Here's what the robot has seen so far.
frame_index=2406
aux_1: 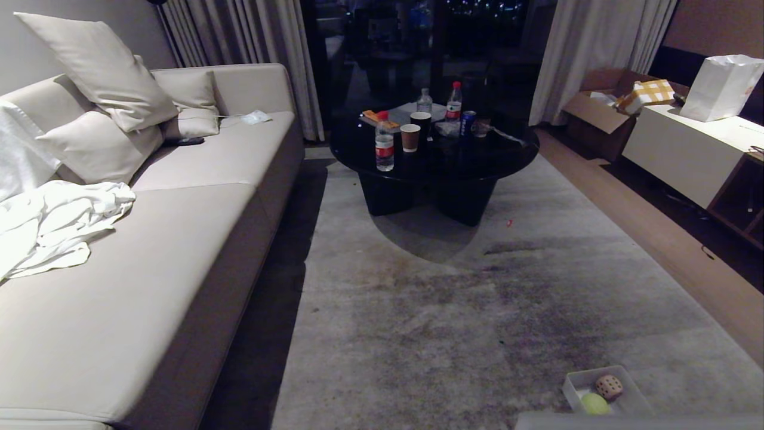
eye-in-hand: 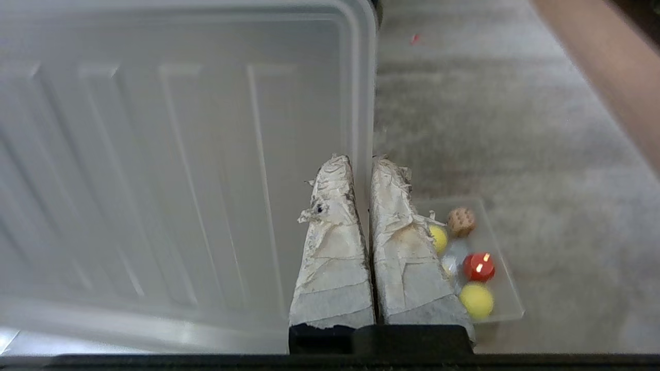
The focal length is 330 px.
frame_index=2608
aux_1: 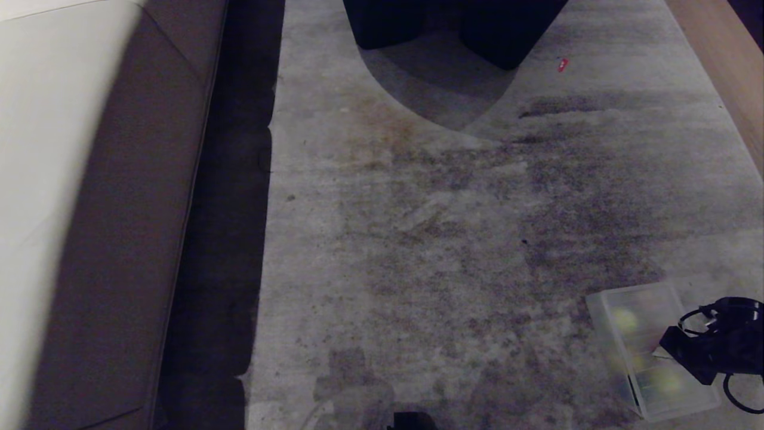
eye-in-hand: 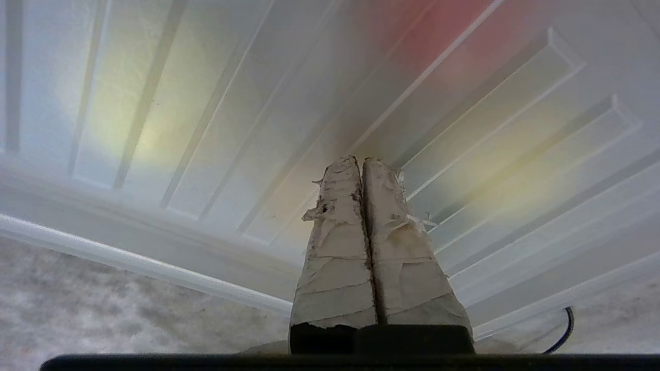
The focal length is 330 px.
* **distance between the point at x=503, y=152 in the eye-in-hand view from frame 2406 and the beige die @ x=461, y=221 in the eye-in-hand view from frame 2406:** 31.1 cm
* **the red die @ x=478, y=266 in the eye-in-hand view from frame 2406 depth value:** 68.6 cm
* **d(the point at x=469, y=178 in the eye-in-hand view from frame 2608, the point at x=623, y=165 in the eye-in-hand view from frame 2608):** 8.2 cm
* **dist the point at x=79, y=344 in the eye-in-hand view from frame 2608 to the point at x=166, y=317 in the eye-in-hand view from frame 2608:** 14.3 cm
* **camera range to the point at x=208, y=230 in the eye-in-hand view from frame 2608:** 25.4 cm
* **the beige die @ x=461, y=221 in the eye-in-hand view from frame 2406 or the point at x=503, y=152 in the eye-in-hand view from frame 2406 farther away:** the point at x=503, y=152 in the eye-in-hand view from frame 2406
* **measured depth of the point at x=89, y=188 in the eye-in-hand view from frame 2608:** 23.5 cm
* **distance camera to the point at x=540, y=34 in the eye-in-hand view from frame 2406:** 123.3 cm
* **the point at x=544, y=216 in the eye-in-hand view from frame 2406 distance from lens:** 80.6 cm
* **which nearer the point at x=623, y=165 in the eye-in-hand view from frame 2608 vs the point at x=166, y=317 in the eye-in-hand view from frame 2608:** the point at x=623, y=165 in the eye-in-hand view from frame 2608
